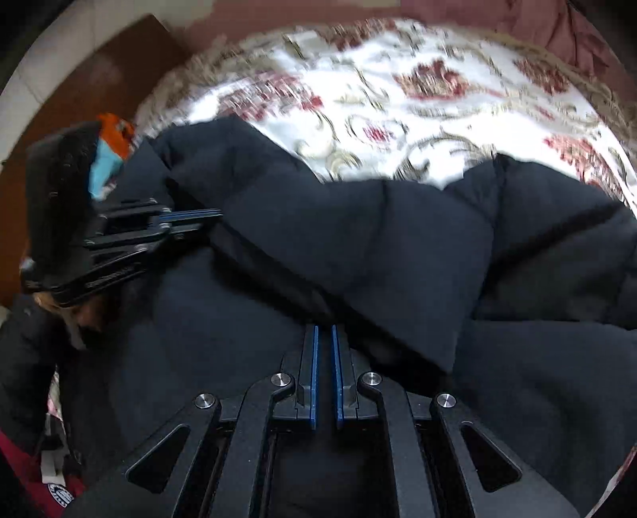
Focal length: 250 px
The distance of the surface at 305,463 from the surface at 124,271 is about 14.7 cm.
The distance of the surface at 163,105 from the surface at 282,385 is about 112.1 cm.
The distance of the surface at 187,212 from the surface at 195,90 is about 84.5 cm.
The surface at 282,385 is at a depth of 7.7 cm.
From the viewpoint, the surface at 195,90 is farther than the surface at 187,212 by approximately 46.8 cm.
The picture puts the surface at 163,105 at a depth of 67.2 cm.
Comparing the surface at 124,271 and the surface at 305,463, the more distant object is the surface at 124,271.
The picture puts the surface at 482,370 at a depth of 8.7 cm.
